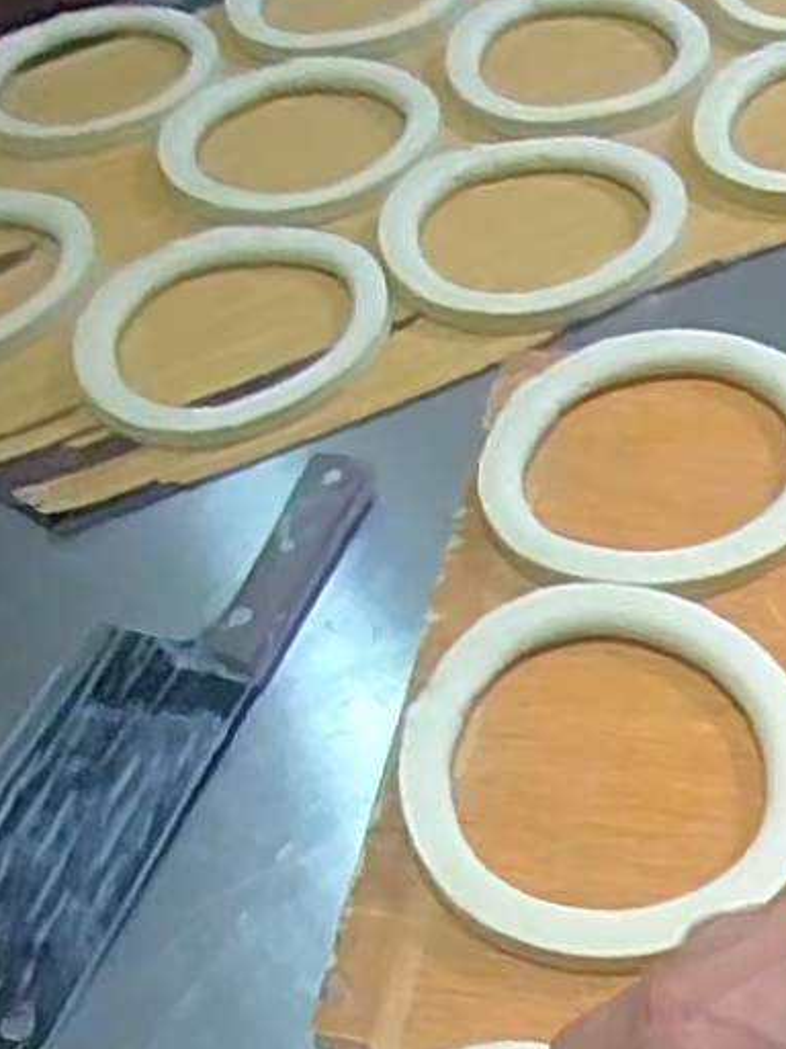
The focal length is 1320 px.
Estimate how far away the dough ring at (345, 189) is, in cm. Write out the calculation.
Edges: (162, 173), (438, 102)
Real span ≈ 16.6 cm
Apparent span = √((438 - 162)² + (173 - 102)²) = 285 px
Distance from the camera = focal length × real span / apparent span = 1320 × 16.6 / 285 = 76.9 cm
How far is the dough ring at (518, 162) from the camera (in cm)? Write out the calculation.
Edges: (377, 240), (686, 222)
Real span ≈ 16.4 cm
Apparent span = √((686 - 377)² + (240 - 222)²) = 310 px
Distance from the camera = focal length × real span / apparent span = 1320 × 16.4 / 310 = 69.8 cm
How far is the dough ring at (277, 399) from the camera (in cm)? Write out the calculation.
Edges: (85, 400), (374, 256)
Real span ≈ 16.3 cm
Apparent span = √((374 - 85)² + (400 - 256)²) = 323 px
Distance from the camera = focal length × real span / apparent span = 1320 × 16.3 / 323 = 66.6 cm
